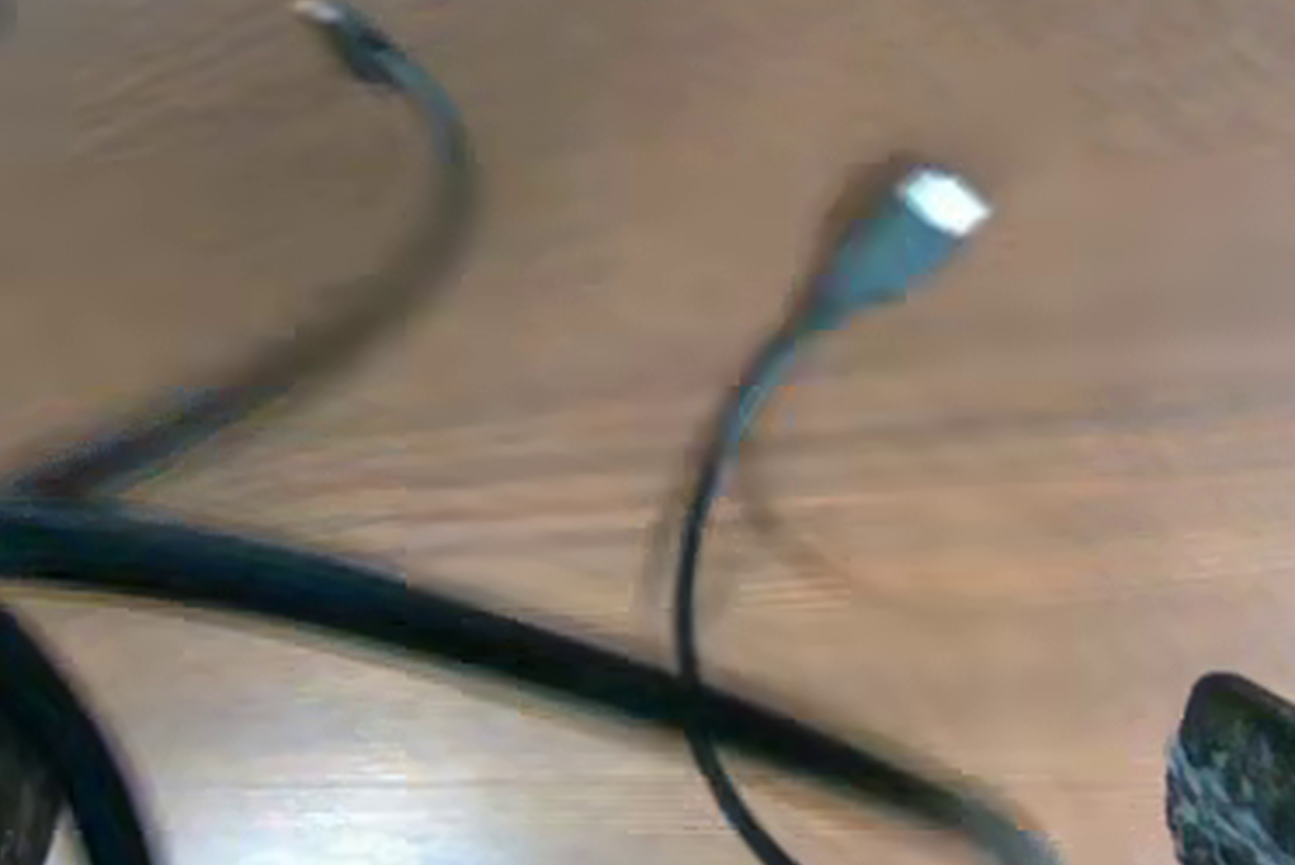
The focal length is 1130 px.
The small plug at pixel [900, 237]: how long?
5.4 centimetres.
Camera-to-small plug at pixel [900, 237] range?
29.5 centimetres.
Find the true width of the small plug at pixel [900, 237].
2.3 centimetres.
